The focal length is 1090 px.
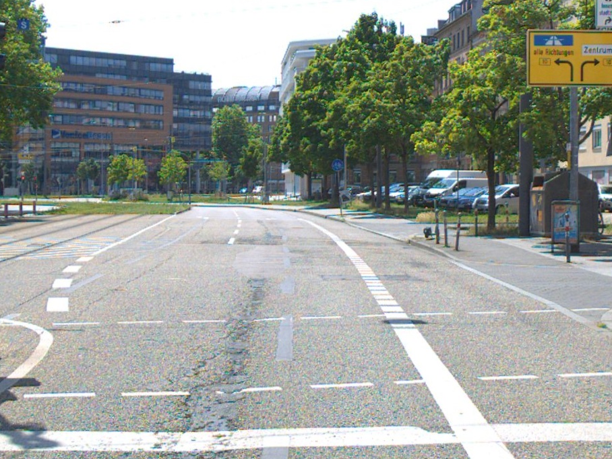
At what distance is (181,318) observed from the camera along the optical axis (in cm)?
1282

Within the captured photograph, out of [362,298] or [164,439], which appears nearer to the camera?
[164,439]

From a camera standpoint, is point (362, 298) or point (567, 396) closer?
point (567, 396)

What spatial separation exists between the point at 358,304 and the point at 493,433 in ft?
24.1

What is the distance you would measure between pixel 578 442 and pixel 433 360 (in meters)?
3.15

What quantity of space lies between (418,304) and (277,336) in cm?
335

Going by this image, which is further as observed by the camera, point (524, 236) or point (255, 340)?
point (524, 236)

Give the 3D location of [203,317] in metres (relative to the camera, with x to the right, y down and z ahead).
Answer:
(-1.21, 0.99, 13.03)

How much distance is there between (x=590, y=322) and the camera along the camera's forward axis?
40.6 feet

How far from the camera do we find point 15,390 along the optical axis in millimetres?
8300

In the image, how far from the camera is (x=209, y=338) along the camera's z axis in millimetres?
11253

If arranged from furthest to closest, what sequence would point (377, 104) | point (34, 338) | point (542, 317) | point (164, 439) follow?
point (377, 104) → point (542, 317) → point (34, 338) → point (164, 439)

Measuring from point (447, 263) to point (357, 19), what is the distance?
44335 mm

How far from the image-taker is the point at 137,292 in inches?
624

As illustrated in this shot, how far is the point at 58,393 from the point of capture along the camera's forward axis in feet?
27.0

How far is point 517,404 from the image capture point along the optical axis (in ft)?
25.4

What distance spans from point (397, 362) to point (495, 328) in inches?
100.0

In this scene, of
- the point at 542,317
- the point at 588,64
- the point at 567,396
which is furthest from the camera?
the point at 588,64

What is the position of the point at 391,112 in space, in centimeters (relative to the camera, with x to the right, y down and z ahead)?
(434, -567, 5491)

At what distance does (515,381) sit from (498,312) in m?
4.70

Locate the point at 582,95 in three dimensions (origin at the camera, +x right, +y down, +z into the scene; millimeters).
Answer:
(7333, -3392, 28600)

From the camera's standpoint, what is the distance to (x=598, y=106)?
88.1ft

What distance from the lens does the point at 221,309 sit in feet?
45.0
